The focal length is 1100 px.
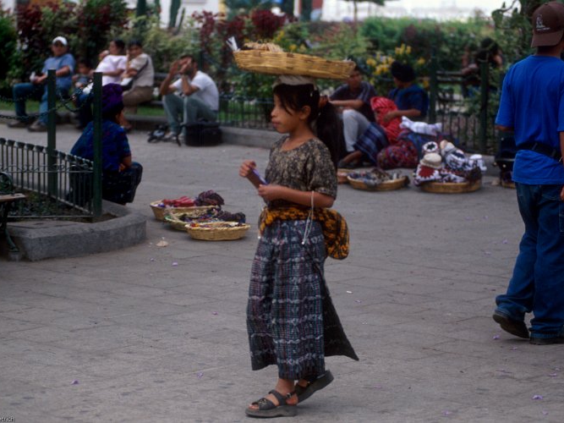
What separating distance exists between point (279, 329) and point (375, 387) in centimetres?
72

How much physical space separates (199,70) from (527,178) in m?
12.7

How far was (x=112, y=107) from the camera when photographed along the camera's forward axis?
386 inches

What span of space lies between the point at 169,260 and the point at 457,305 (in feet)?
8.20

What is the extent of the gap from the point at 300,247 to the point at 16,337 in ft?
6.88

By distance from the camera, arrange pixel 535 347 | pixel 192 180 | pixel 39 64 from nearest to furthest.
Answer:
pixel 535 347 < pixel 192 180 < pixel 39 64

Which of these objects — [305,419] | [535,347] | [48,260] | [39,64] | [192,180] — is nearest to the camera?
[305,419]

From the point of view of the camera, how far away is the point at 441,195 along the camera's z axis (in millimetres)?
12166

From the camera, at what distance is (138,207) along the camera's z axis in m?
11.1

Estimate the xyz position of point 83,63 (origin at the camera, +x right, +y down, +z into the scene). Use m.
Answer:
(-3.52, -2.62, 19.51)

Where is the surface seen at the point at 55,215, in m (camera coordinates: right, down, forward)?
(-1.89, 0.03, 9.18)

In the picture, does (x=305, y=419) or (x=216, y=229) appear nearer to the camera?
(x=305, y=419)

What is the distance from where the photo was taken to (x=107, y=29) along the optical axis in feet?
71.0

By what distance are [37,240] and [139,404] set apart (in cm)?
362

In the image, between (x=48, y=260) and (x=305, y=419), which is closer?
(x=305, y=419)

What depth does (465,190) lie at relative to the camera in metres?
12.3

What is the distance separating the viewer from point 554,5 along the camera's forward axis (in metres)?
6.11

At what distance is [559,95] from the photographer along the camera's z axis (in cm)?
599

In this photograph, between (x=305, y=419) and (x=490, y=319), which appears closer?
(x=305, y=419)

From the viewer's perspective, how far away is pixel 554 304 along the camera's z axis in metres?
6.16

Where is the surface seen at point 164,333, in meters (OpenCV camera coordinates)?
(-0.68, 0.71, 6.38)

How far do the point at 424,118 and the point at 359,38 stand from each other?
798 cm

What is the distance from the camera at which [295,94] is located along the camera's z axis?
495cm
